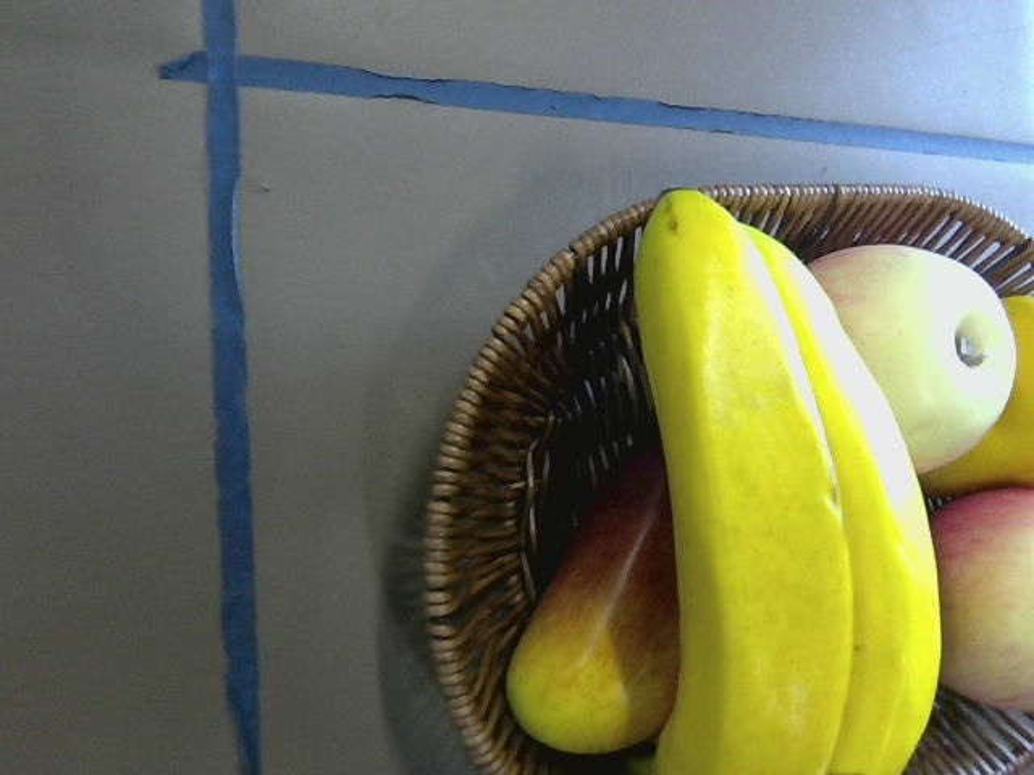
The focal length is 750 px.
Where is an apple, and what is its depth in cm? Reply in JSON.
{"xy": [928, 326], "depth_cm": 23.5}
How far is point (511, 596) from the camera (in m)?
0.25
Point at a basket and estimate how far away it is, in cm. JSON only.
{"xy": [551, 407], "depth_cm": 26.1}
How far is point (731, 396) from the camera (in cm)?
18.7
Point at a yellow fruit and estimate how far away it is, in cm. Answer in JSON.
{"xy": [999, 460], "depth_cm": 28.1}
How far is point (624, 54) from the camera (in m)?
0.29
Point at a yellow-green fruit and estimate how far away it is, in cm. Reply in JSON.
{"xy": [755, 501], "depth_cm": 18.1}
